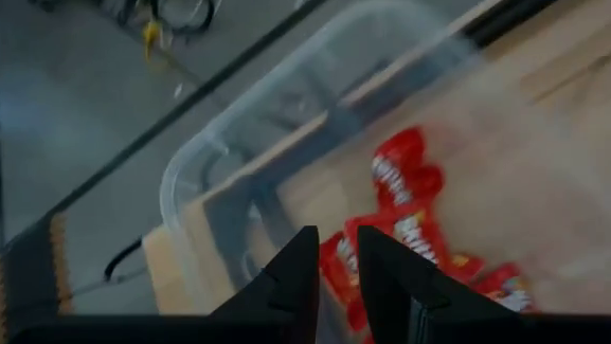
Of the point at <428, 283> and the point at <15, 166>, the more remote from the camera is the point at <15, 166>.
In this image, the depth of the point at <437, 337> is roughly 2 inches.
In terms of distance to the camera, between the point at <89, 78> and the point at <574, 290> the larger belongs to the point at <89, 78>.
